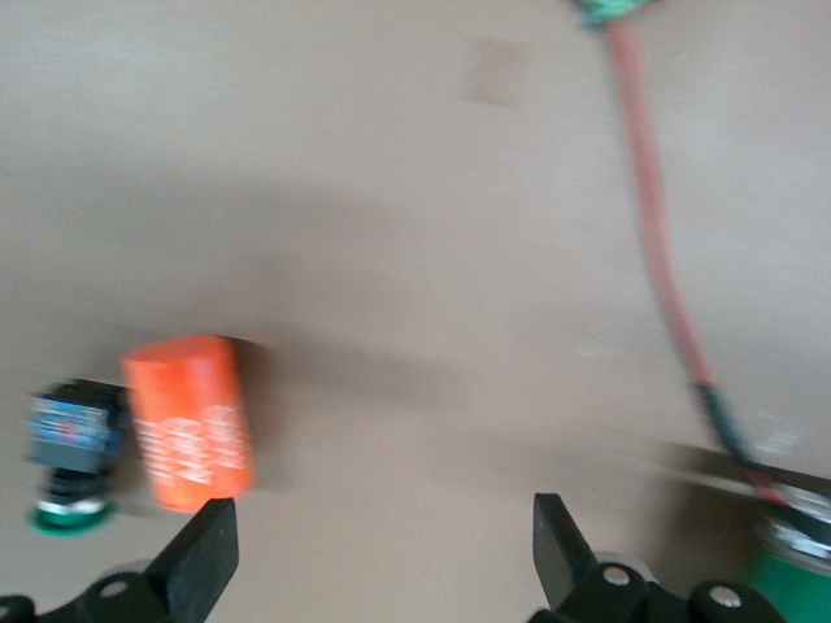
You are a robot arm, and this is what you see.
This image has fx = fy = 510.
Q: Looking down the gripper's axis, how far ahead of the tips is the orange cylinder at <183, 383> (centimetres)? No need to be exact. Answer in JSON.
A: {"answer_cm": 8}
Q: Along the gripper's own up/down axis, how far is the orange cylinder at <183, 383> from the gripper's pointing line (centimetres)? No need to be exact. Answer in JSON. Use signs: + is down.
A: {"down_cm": -2}
